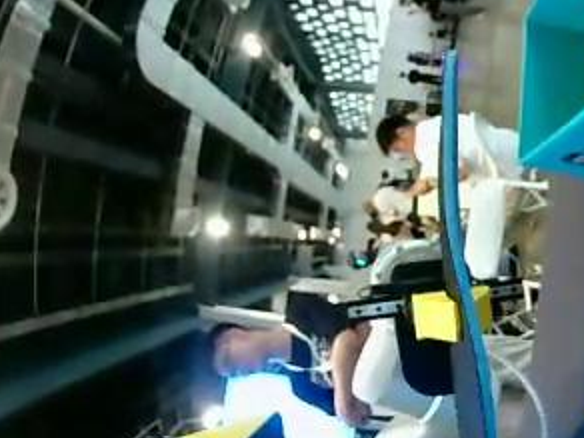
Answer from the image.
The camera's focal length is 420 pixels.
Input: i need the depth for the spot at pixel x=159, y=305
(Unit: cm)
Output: Along the camera's viewing axis, the spot at pixel x=159, y=305 is 611.6 cm out.
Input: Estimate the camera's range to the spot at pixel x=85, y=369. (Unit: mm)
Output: From the viewpoint of this photo, the spot at pixel x=85, y=369 is 4723 mm away.
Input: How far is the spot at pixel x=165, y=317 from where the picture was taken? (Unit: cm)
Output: From where the picture was taken, the spot at pixel x=165, y=317 is about 621.7 cm away.
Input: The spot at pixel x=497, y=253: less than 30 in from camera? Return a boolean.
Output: false
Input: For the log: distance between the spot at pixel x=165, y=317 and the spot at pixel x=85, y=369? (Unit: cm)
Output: In the real scene, the spot at pixel x=165, y=317 and the spot at pixel x=85, y=369 are separated by 171.1 cm, point to point.
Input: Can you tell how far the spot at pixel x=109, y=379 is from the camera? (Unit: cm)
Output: From the viewpoint of this photo, the spot at pixel x=109, y=379 is 509.8 cm away.
